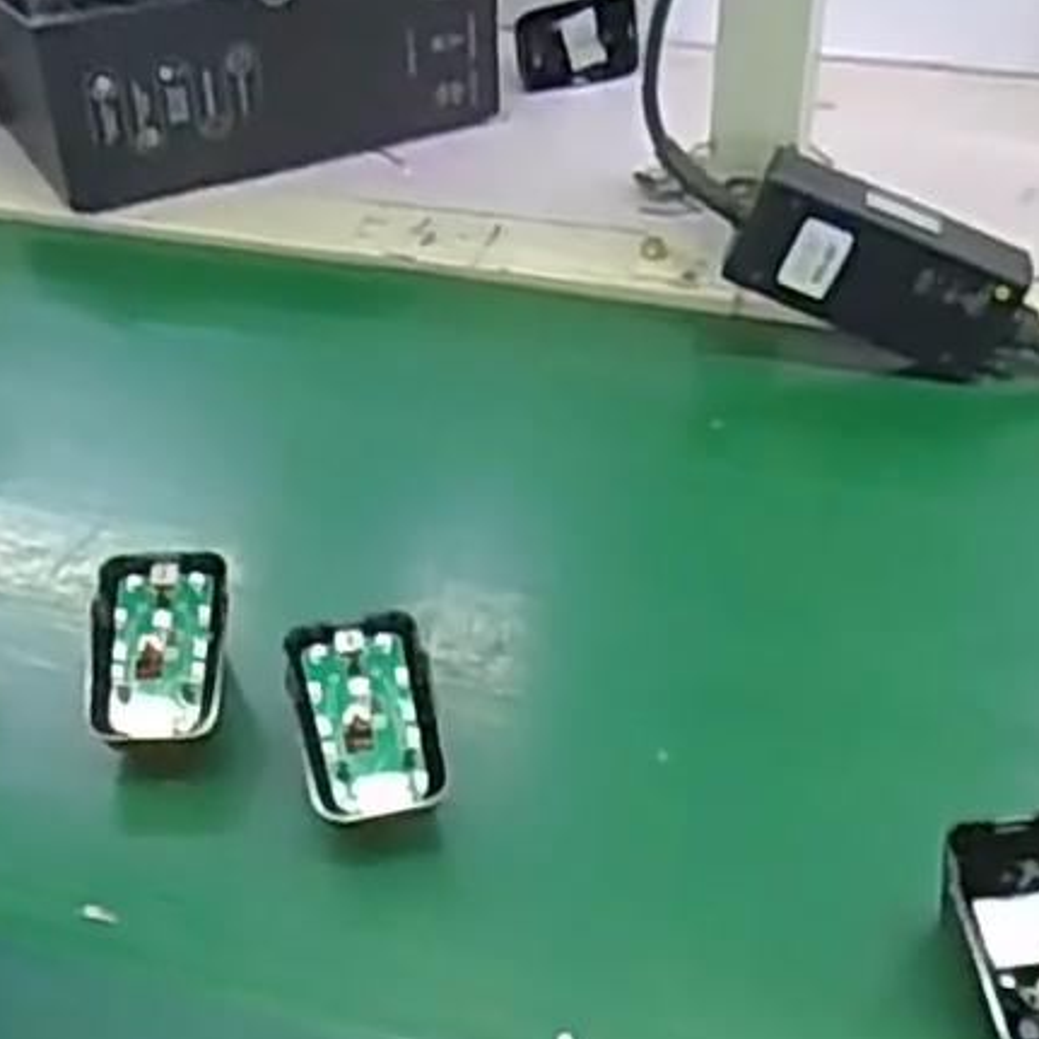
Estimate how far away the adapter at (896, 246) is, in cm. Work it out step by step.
Edges: (748, 211), (1018, 327)
Real size ≈ 11.7 cm
Apparent size = √((1018 − 748)² + (327 − 211)²) = 294 px
Focal length ≈ 1560 px
Depth = focal length × real size / apparent size = 1560 × 11.7 / 294 = 62.1 cm
